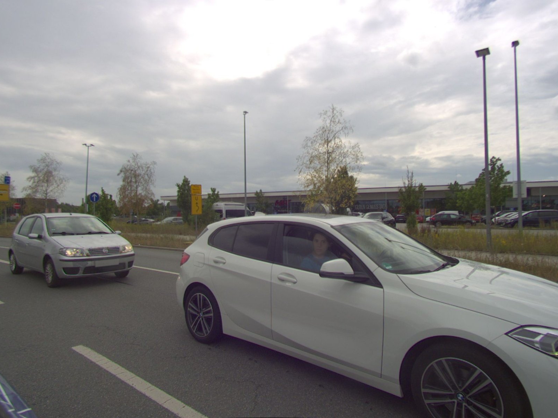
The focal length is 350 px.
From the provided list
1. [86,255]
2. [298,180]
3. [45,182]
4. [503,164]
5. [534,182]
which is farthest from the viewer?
[534,182]

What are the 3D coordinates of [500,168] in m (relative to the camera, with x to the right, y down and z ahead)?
(20.31, -3.63, 32.33)

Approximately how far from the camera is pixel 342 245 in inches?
137

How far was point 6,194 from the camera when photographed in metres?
28.7

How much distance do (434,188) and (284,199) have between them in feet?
97.4

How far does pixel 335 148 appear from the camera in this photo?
18622 millimetres

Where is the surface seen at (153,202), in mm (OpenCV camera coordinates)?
(-10709, -559, 29441)

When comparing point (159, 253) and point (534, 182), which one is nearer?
point (159, 253)

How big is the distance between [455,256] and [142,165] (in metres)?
29.6

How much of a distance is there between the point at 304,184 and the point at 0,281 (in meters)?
14.4

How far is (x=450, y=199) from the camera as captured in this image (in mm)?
59094

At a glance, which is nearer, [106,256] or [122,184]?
[106,256]

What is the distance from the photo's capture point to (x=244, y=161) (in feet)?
101

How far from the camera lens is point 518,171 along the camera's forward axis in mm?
18899

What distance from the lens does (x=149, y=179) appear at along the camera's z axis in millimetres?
29664

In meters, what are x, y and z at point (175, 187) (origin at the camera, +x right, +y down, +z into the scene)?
(-10.12, -2.06, 33.75)

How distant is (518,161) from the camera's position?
18.9m

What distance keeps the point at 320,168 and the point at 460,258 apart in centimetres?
1504

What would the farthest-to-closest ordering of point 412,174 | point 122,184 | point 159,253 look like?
1. point 122,184
2. point 412,174
3. point 159,253

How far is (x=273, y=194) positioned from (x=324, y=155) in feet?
175

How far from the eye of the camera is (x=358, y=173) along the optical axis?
18924mm

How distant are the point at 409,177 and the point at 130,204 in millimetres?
21450
